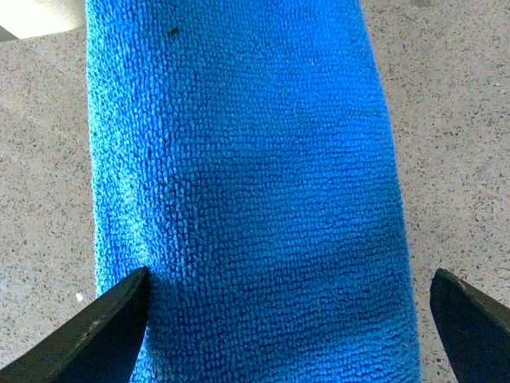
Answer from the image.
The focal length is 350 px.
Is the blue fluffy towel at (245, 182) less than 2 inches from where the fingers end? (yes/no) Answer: Yes
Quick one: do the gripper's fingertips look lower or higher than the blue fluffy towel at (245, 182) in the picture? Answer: Lower
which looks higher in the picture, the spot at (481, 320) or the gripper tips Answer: The gripper tips
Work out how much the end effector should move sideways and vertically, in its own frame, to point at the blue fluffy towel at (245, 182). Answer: 0.5 inches to the left; 1.0 inches up
